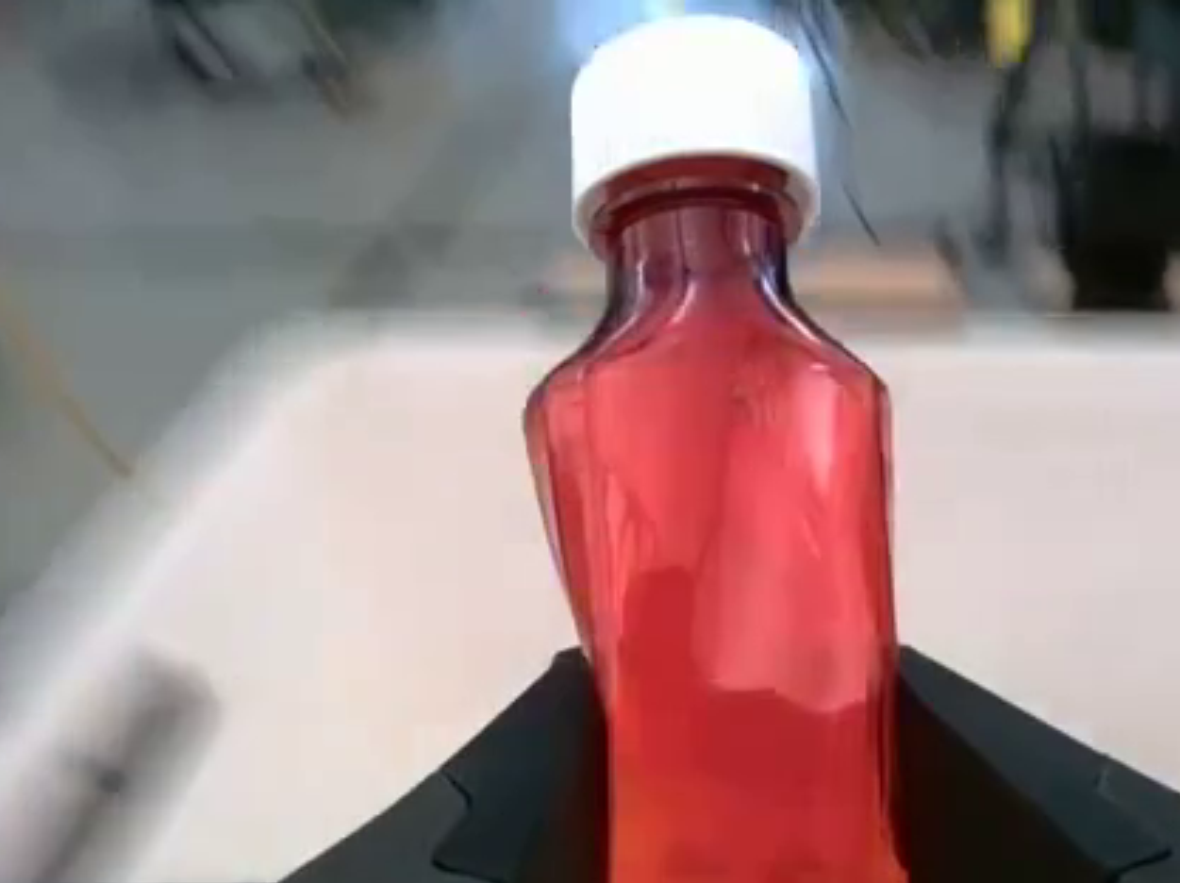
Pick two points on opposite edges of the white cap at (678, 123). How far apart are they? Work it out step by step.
Actual size ≈ 2.6 cm
Edges: (572, 129), (809, 117)
Apparent size = √((809 − 572)² + (129 − 117)²) = 237 px
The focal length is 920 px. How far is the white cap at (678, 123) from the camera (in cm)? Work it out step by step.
Depth = focal length × actual size / apparent size = 920 × 2.6 / 237 = 10.1 cm
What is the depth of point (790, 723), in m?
0.085
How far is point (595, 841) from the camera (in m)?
0.087
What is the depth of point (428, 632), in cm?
29.5
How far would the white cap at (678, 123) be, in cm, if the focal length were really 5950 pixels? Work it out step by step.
Depth = focal length × actual size / apparent size = 5950 × 2.6 / 237 = 65.3 cm
